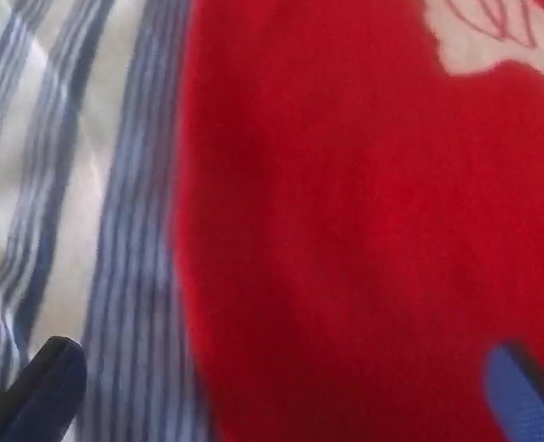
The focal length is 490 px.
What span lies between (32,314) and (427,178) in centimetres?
14.4

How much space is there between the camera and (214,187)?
160 millimetres

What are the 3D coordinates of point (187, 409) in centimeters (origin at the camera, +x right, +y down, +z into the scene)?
(-2.4, 5.3, 12.8)

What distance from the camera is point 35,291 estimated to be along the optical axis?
131mm

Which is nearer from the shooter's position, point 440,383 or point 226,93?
point 440,383

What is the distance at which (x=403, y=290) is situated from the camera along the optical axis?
0.515 feet

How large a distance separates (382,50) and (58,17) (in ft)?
0.467

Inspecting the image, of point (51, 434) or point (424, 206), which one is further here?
point (424, 206)

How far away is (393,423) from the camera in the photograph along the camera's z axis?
13.7 centimetres

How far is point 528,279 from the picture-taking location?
0.552 feet

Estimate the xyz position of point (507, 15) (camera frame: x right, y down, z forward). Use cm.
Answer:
(13.8, -12.0, 24.5)

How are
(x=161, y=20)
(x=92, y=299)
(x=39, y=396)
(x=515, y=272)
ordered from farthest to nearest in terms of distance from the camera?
1. (x=161, y=20)
2. (x=515, y=272)
3. (x=92, y=299)
4. (x=39, y=396)

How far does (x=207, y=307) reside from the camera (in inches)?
5.58

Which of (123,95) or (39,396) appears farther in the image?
(123,95)

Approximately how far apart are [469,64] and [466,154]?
57 mm

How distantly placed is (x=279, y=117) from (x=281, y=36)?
0.144ft

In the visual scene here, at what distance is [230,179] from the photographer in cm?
16.2

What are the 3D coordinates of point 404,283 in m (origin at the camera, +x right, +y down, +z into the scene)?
(0.044, 0.021, 0.158)

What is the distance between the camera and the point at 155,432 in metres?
0.123

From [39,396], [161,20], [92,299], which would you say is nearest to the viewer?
[39,396]

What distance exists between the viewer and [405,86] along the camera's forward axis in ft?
0.646

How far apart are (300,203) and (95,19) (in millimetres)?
115

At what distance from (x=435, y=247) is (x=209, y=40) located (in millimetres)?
119
